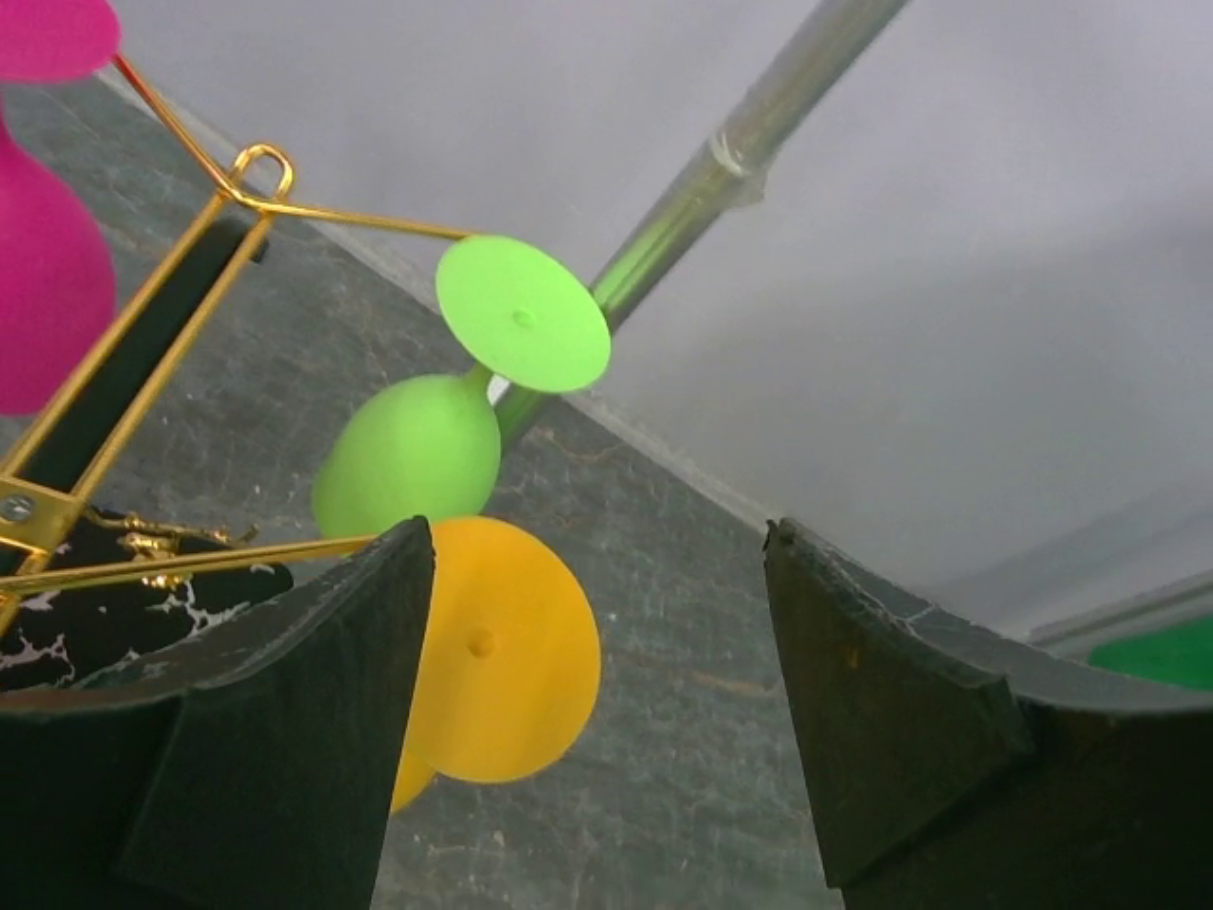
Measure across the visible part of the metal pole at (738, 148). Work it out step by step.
Actual span: about 2.2 cm
Opposite edges: (716, 130), (766, 171)
Span in pixels = sqrt((766 - 716)^2 + (171 - 130)^2) = 65 px
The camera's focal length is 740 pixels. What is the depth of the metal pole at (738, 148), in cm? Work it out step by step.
Distance from the camera = focal length * actual span / span in pixels = 740 * 2.2 / 65 = 25.0 cm
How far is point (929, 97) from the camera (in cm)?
40.7
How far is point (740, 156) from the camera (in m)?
0.249
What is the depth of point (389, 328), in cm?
59.8
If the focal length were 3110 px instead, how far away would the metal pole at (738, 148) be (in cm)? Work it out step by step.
Distance from the camera = focal length * actual span / span in pixels = 3110 * 2.2 / 65 = 105.3 cm
